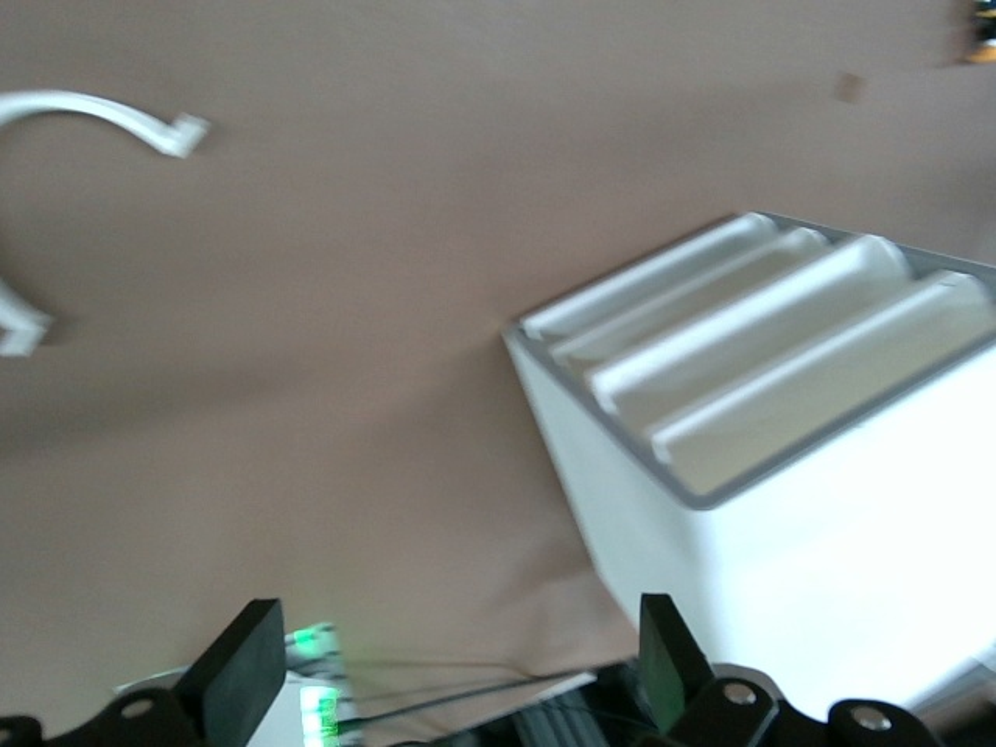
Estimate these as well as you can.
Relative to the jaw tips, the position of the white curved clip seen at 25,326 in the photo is higher.
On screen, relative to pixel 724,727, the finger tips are higher.
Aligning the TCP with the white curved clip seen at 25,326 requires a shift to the left.
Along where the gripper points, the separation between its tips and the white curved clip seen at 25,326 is 23.5 cm.
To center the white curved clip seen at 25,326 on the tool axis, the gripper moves 30.3 cm to the left and 7.8 cm up.
